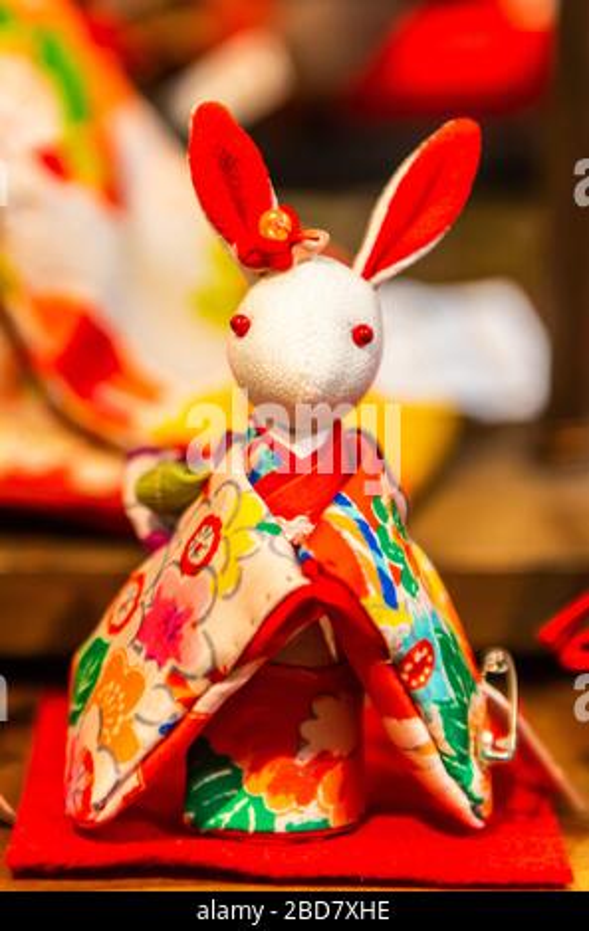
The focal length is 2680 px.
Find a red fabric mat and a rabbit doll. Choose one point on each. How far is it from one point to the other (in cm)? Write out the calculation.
Red fabric mat: pixel (294, 858), depth ≈ 42.4 cm
Rabbit doll: pixel (288, 549), depth ≈ 41.3 cm
Difference in the image plane ≈ 4.9 cm
Depth difference = 42.4 − 41.3 = 1.1 cm
Distance = √(difference in the image plane² + depth difference²) = √(4.9² + 1.1²) = 5.0 cm
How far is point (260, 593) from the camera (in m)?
0.41
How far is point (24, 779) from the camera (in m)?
0.46
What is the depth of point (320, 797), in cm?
43.0
